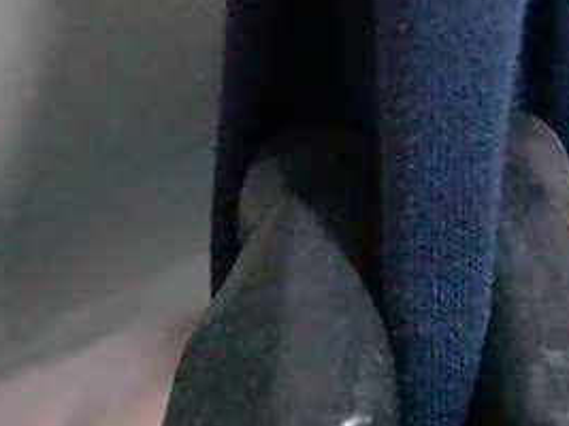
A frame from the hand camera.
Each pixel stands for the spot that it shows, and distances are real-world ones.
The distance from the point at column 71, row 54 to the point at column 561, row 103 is 47.4 centimeters.
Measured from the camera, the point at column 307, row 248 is 6.6 centimeters away.
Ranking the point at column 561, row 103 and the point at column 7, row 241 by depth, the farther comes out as the point at column 7, row 241.
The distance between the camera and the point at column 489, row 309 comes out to 6.3 centimeters.
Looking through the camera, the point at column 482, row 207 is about 6.2 centimeters away.
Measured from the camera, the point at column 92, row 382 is 91.2 centimeters away.
